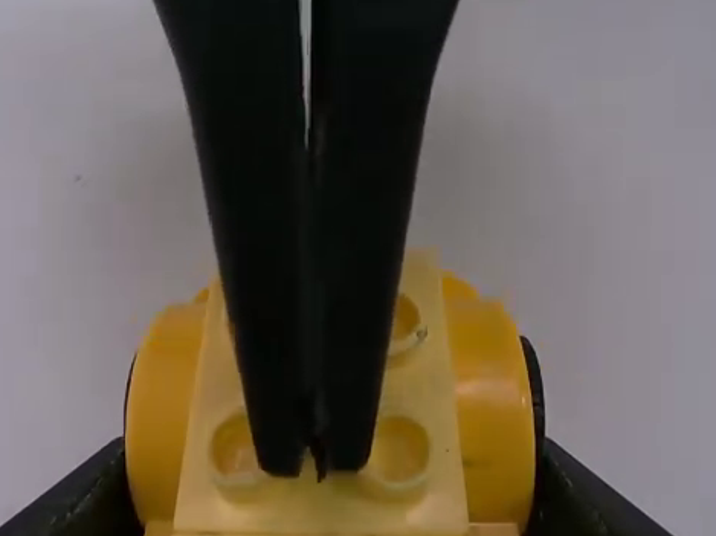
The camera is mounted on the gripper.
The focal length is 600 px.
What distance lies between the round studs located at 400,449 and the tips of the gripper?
~0.029 m.
